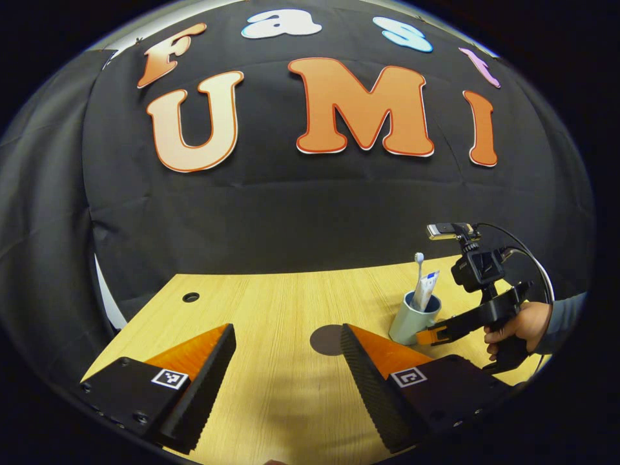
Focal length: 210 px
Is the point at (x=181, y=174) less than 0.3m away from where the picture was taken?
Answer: No.
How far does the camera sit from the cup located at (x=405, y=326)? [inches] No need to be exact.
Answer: 12
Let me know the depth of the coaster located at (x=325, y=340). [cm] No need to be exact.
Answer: 37
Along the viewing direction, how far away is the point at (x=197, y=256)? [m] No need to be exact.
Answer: 0.58
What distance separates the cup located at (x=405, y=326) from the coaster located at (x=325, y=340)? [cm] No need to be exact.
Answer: 16
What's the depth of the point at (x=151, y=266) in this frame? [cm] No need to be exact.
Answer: 56
